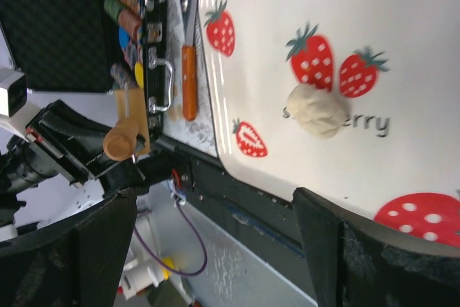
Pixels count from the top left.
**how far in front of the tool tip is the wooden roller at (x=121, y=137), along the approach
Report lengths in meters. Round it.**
About 0.09 meters along the axis.

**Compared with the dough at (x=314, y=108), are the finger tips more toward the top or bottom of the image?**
The finger tips are closer to the bottom edge than the dough at (x=314, y=108).

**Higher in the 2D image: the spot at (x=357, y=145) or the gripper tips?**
In the 2D image, the spot at (x=357, y=145) appears higher than the gripper tips.

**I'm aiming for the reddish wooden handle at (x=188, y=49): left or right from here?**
I'm going with left.

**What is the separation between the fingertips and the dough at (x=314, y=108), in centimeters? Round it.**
Around 13 centimeters, I'd say.

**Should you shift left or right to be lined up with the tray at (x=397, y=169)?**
Right for the tray at (x=397, y=169).

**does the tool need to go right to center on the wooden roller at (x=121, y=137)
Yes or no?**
no

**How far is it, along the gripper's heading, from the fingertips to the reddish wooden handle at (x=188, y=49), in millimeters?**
Around 294 millimeters to go.

